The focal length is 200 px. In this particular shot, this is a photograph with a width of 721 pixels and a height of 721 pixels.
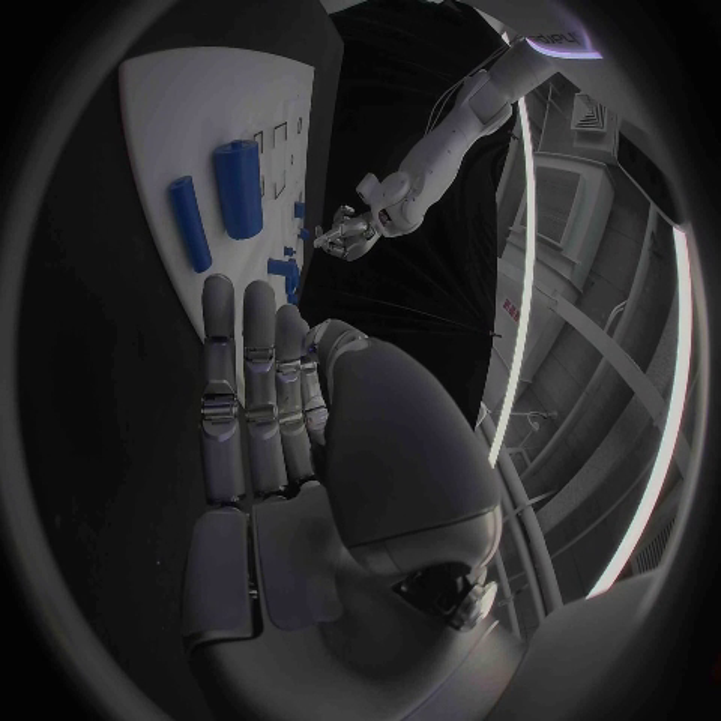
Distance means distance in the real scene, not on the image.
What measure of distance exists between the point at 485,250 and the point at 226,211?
4.604 feet

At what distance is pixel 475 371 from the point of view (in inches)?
51.91

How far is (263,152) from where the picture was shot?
15.6 centimetres

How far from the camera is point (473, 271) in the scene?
1102 millimetres

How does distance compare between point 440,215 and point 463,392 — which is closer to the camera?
point 440,215

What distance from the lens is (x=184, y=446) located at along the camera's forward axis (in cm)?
12.9

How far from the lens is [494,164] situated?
86.2cm

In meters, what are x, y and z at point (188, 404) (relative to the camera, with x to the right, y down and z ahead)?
(-0.140, 0.030, 0.136)

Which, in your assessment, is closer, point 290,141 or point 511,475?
point 290,141

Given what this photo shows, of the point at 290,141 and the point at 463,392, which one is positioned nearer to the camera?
the point at 290,141

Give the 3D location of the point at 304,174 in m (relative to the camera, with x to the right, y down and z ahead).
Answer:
(-0.110, -0.326, 0.368)

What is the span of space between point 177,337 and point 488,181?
153.6 cm

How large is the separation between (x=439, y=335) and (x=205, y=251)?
1266 mm

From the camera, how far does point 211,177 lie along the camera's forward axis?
10.6cm

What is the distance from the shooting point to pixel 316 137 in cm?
39.0

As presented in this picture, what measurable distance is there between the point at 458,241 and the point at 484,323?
1.636 ft

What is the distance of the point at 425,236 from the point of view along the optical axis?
101.7 centimetres

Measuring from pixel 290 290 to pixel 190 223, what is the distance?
0.368m

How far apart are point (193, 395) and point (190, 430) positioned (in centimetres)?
2.5

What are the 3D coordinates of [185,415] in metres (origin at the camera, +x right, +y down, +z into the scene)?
(-0.140, 0.036, 0.131)

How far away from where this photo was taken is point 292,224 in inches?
14.55

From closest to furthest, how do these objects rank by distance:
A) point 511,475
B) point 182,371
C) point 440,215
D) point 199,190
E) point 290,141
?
point 199,190, point 182,371, point 290,141, point 440,215, point 511,475

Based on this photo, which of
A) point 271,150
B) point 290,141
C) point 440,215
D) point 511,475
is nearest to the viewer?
point 271,150
